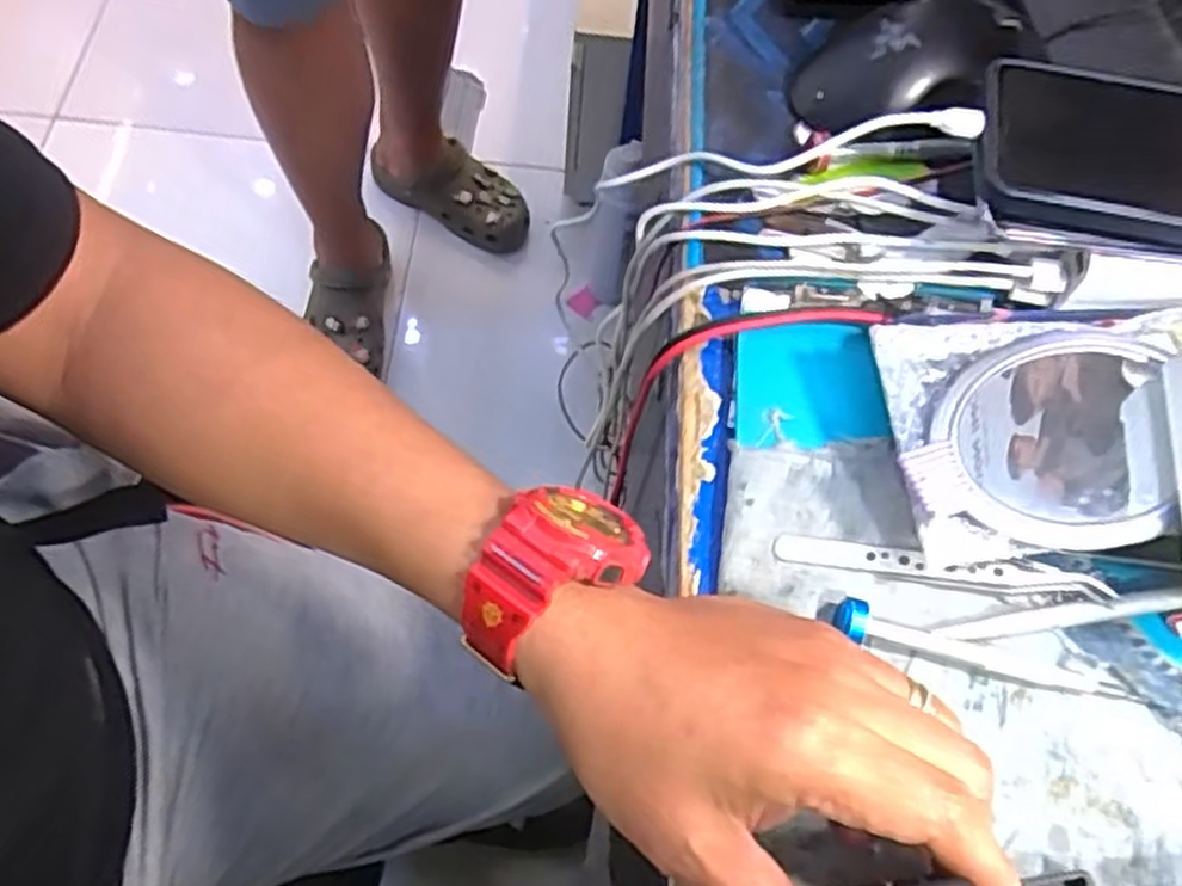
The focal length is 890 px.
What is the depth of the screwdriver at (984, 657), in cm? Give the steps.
Edges: (840, 599), (1137, 700)
Actual span across the view ≈ 11.1 cm
Apparent span = √((1137 - 840)² + (700 - 599)²) = 314 px
Distance from the camera = focal length · actual span / apparent span = 890 · 11.1 / 314 = 31.5 cm
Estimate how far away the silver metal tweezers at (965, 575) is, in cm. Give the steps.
Edges: (771, 551), (1111, 588)
Actual span across the view ≈ 12.5 cm
Apparent span = √((1111 - 771)² + (588 - 551)²) = 342 px
Distance from the camera = focal length · actual span / apparent span = 890 · 12.5 / 342 = 32.5 cm
